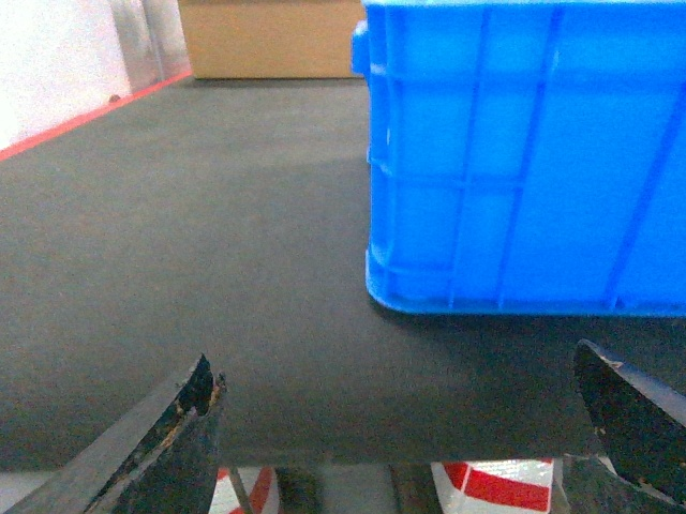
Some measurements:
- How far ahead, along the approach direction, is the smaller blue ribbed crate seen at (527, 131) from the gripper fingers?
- Roughly 11.6 centimetres.
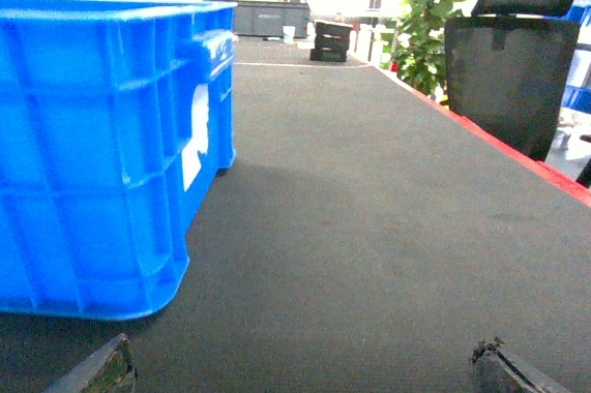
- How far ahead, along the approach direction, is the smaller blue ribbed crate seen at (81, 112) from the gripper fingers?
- Roughly 12.3 centimetres.
